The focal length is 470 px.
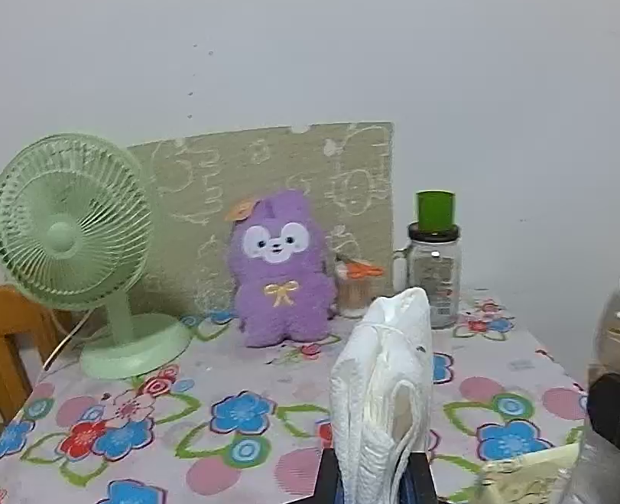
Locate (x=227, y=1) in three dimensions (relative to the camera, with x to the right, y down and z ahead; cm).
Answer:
(-13.2, -38.3, 63.4)

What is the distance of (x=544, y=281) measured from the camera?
2.582ft

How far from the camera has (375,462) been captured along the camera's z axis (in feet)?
0.326

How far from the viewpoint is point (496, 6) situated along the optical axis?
64.8 cm

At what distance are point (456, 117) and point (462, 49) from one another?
115mm

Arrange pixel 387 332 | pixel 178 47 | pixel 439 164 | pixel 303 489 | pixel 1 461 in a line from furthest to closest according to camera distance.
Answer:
pixel 439 164, pixel 178 47, pixel 1 461, pixel 303 489, pixel 387 332

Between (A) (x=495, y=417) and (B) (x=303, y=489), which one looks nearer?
(B) (x=303, y=489)

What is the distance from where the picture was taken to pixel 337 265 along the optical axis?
0.710m

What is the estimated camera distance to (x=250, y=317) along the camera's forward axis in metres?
0.631

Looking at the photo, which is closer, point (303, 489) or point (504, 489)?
point (504, 489)

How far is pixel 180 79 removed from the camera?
66.5 cm

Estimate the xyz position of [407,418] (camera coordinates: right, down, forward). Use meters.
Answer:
(0.023, 0.039, 0.104)

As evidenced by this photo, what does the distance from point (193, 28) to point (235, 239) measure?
33.4 centimetres

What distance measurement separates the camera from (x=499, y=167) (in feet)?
2.383

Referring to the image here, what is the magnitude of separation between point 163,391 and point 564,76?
784mm

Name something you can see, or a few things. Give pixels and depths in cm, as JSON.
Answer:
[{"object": "green desk fan", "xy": [74, 242], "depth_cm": 48.6}, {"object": "floral table", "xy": [181, 420], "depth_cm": 48.5}, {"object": "folded white cloth", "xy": [384, 420], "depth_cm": 10.2}, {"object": "purple plush toy", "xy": [280, 265], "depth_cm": 63.4}]

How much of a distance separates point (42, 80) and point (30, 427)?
0.522 meters

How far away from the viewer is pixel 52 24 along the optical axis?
0.614 metres
